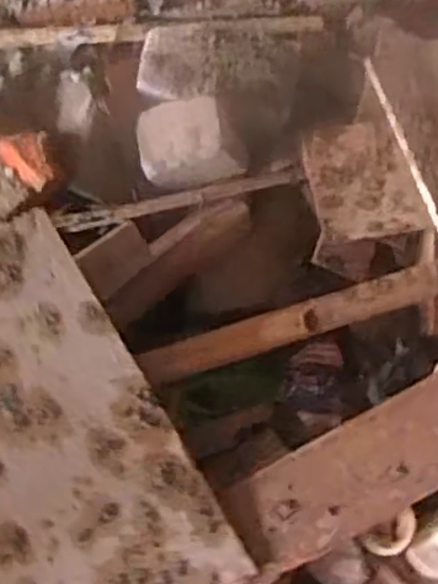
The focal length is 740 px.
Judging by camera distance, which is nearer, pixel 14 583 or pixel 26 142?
pixel 14 583

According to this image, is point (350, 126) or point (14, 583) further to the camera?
point (350, 126)

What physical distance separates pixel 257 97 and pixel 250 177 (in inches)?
4.07

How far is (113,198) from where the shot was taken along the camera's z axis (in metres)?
1.006

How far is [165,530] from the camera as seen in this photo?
31.31 inches

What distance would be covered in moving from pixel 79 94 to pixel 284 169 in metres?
0.293

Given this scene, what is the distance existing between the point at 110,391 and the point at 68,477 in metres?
0.103

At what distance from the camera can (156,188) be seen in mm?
1015

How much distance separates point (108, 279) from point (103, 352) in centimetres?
15.3

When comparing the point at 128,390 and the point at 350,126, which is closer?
the point at 128,390

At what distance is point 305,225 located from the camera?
3.431 feet

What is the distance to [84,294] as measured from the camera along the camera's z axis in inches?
31.60

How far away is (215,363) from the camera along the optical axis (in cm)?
87.3

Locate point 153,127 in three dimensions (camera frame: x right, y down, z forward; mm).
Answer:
(-86, -209, 953)

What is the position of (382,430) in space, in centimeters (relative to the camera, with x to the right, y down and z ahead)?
(18.5, 16.1, 87.1)

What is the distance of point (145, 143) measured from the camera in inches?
37.44

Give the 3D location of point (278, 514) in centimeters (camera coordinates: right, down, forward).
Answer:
(6.6, 25.1, 83.4)

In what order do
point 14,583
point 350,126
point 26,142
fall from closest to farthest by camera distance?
point 14,583 < point 26,142 < point 350,126

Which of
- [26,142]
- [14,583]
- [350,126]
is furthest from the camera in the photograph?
[350,126]

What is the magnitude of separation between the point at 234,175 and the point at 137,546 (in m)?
0.501

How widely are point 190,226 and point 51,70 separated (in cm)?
27.2

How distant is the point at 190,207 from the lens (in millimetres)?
990

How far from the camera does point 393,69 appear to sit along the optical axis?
1.030 meters
